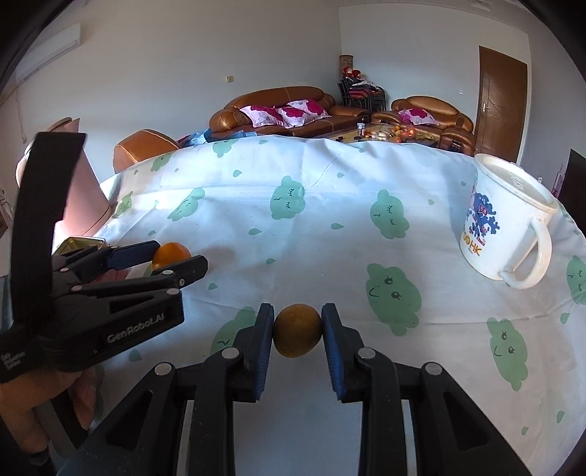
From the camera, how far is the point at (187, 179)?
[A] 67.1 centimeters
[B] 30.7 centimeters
B

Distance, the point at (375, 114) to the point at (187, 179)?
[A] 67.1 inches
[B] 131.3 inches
B

